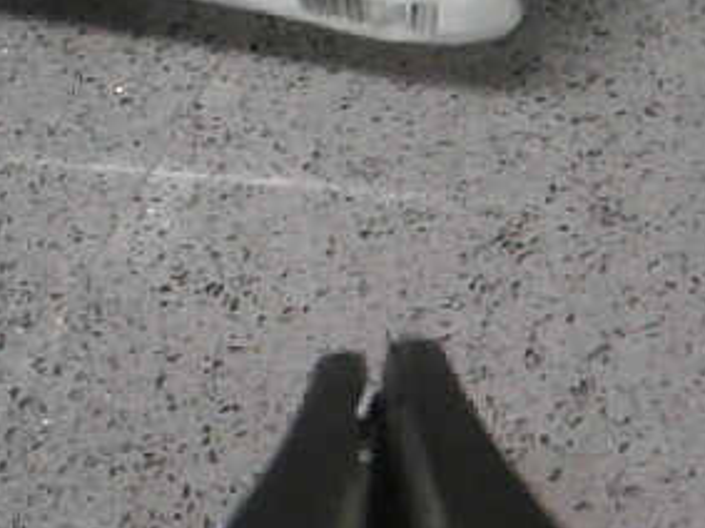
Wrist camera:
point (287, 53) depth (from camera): 293 millimeters
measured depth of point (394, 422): 99 millimeters
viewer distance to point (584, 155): 268 millimeters
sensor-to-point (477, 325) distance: 252 millimeters
